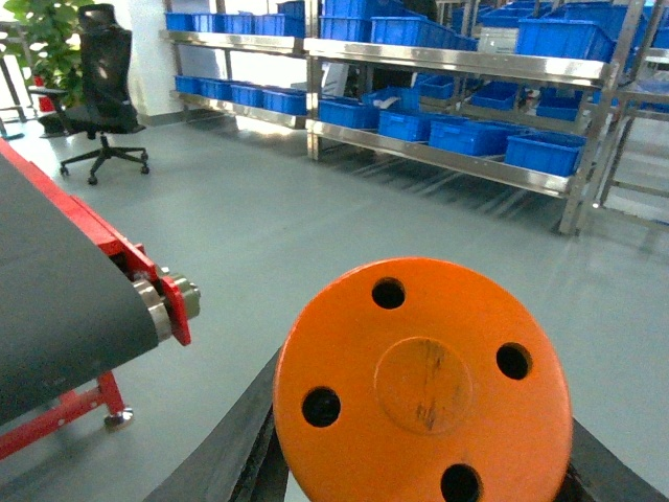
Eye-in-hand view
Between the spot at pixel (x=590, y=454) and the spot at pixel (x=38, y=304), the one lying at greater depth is the spot at pixel (x=38, y=304).
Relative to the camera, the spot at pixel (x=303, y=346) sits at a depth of 2.7 in.
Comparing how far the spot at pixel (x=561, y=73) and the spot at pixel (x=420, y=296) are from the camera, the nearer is the spot at pixel (x=420, y=296).
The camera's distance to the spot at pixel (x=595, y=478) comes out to 2.5 in.
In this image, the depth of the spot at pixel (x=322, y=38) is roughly 111.6 in.
